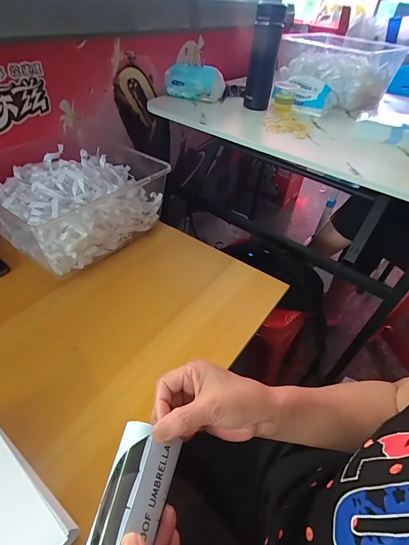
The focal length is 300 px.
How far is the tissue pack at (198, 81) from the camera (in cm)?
79.3
